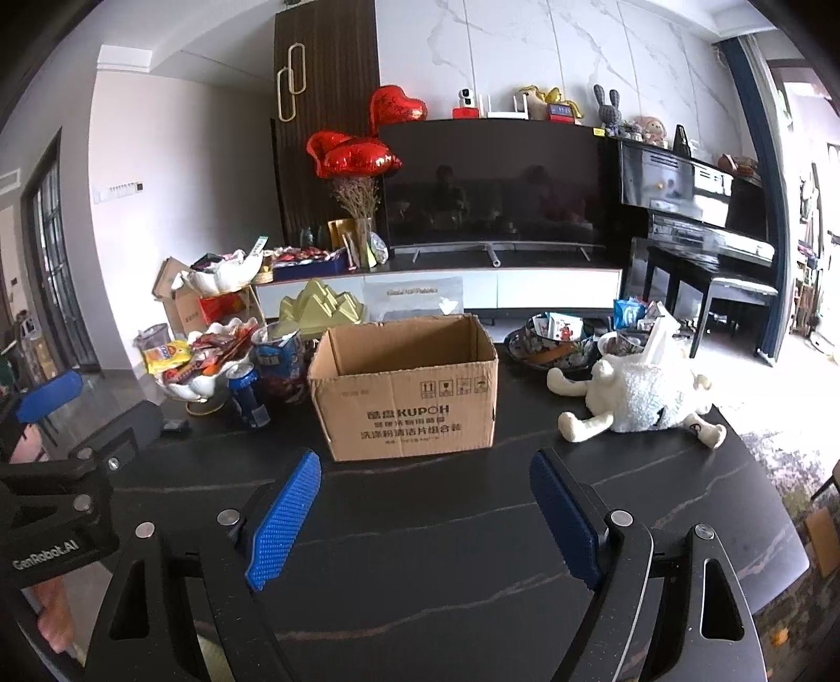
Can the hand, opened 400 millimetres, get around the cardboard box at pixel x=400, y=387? Yes
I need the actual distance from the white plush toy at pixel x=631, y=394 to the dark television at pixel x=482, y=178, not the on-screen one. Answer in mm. About 1474 millimetres
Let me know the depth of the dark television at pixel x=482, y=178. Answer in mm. About 1485 millimetres
